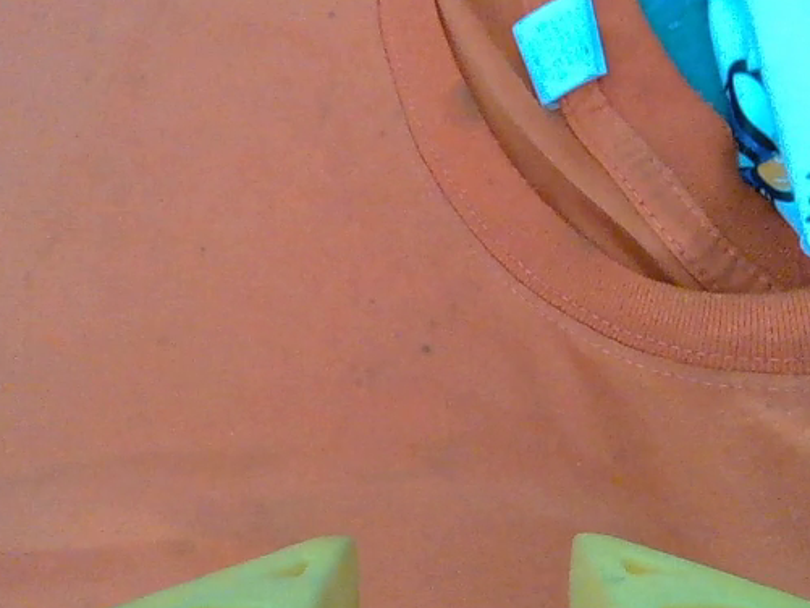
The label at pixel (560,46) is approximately 2.0 cm in width.
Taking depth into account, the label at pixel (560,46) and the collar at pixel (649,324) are 7.6 cm apart.
